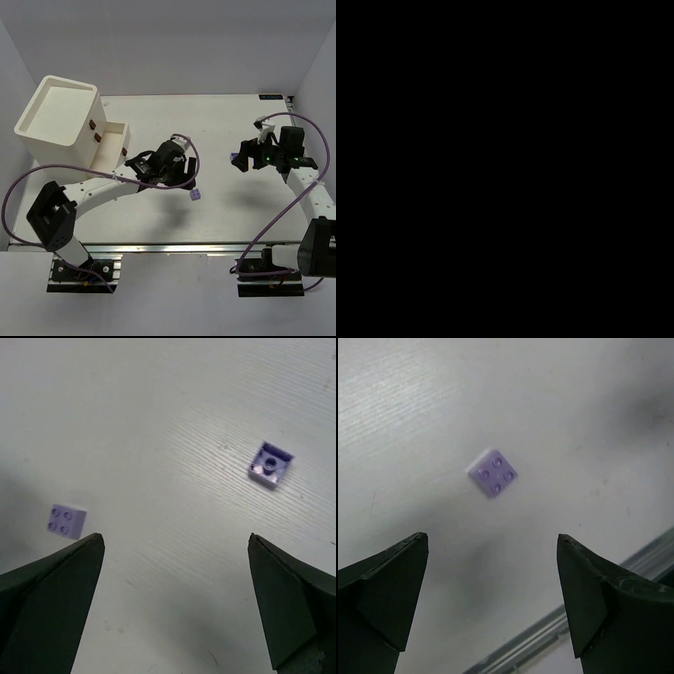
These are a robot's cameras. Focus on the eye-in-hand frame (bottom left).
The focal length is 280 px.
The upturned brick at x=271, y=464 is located sixteen centimetres from the end effector's fingertips.
